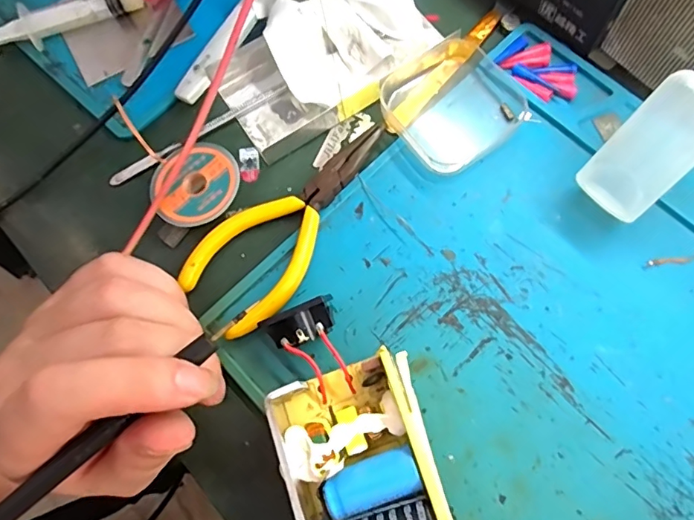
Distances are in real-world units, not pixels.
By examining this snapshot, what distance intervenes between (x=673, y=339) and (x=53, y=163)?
323 millimetres

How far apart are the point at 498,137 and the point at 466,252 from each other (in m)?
0.067

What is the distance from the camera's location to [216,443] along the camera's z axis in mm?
228

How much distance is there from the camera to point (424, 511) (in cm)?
18.8

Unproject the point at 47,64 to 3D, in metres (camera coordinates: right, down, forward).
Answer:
(-0.171, -0.113, 0.298)

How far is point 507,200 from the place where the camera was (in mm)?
247

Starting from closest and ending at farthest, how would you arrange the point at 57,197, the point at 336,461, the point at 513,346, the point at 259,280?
the point at 336,461 < the point at 513,346 < the point at 259,280 < the point at 57,197

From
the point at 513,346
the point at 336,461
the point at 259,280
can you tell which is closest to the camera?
the point at 336,461

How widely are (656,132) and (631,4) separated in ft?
0.231

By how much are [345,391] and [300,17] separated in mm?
198

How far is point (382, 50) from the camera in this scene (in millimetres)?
270

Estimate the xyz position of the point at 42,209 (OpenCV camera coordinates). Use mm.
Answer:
(-162, -27, 278)

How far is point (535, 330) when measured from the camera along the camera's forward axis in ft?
0.747

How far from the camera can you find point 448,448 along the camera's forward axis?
21.6 cm

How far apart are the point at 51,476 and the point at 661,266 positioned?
0.869 feet

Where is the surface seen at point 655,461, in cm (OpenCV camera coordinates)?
(13.4, 8.8, 20.5)

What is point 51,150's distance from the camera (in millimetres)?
277

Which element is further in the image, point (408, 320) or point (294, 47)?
point (294, 47)

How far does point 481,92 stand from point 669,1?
0.093 metres

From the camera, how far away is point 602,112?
25.4 centimetres

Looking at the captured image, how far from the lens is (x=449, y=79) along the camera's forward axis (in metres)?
0.273

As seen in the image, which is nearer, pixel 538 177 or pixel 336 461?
pixel 336 461

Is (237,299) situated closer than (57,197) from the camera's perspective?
Yes
